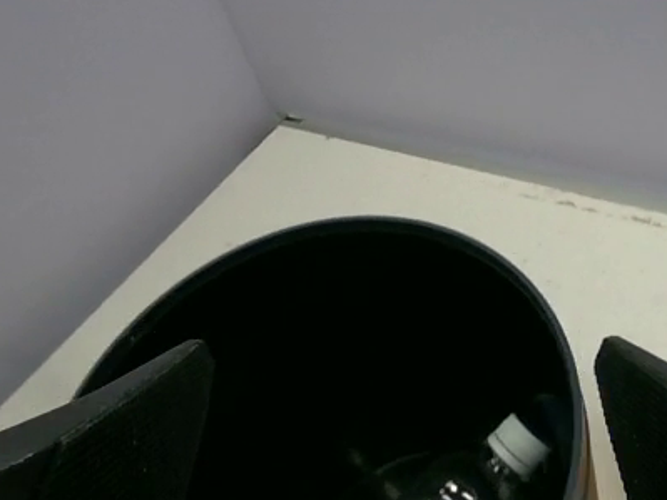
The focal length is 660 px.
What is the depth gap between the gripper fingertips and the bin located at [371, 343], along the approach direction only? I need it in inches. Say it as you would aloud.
five inches
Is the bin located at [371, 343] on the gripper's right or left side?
left
